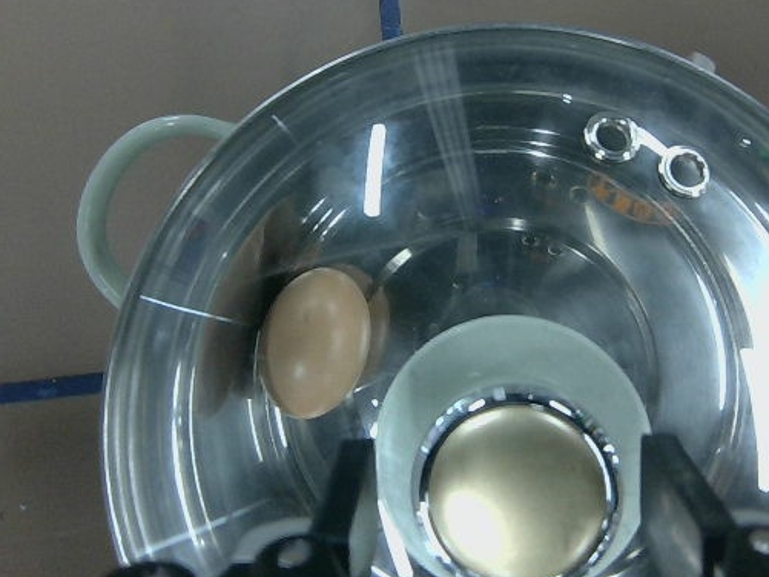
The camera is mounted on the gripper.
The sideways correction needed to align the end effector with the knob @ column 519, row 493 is 0.2 cm right.
